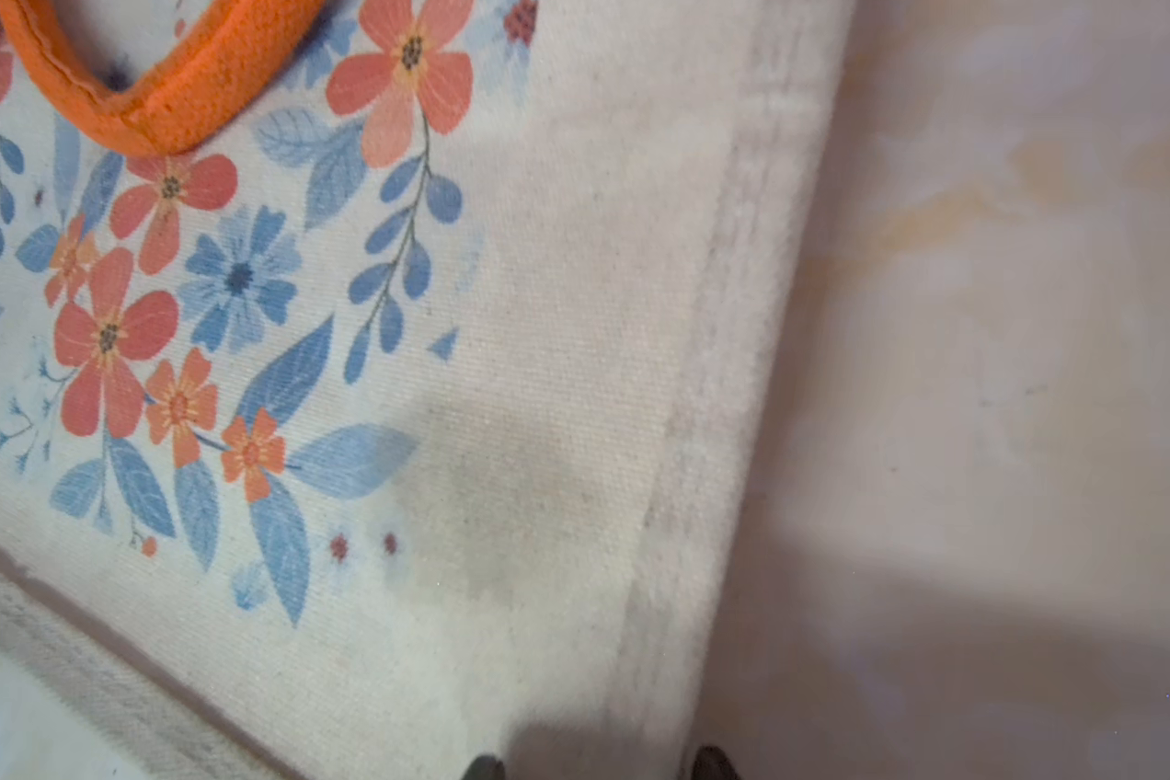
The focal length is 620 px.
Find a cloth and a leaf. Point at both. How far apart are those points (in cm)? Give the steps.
Cloth: pixel (299, 426), depth ≈ 12.9 cm
Leaf: pixel (354, 456), depth ≈ 12.1 cm
Gap in the image plane ≈ 1.6 cm
Depth gap = 12.9 − 12.1 = 0.8 cm
Straight-line distance = √(gap in the image plane² + depth gap²) = √(1.6² + 0.8²) = 1.8 cm
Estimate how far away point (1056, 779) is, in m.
0.084
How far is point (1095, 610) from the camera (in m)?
0.084
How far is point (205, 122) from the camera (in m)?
0.145
